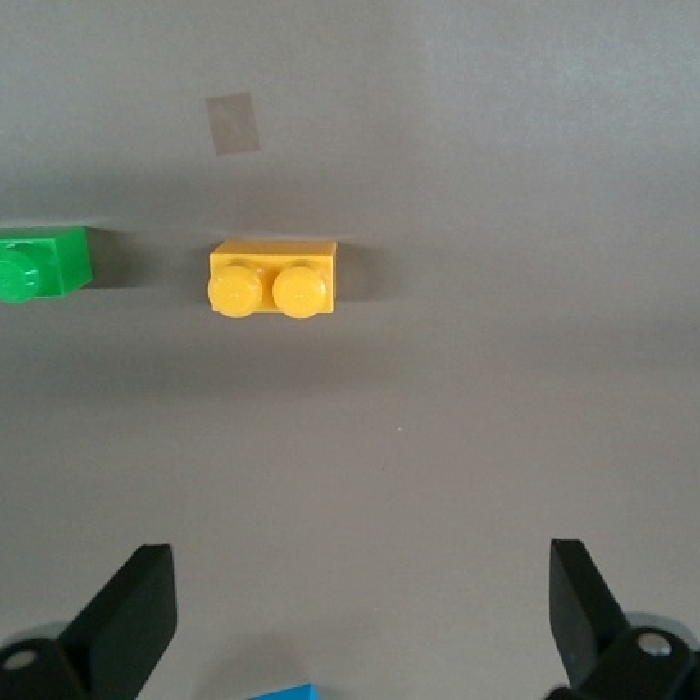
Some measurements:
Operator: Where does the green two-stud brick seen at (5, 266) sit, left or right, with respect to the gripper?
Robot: left
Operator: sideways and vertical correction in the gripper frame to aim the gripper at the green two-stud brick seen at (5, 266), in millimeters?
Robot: left: 178 mm, then up: 73 mm
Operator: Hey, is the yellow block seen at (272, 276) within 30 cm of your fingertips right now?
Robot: yes
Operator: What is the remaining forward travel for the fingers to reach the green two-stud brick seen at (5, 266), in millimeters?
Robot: 139 mm
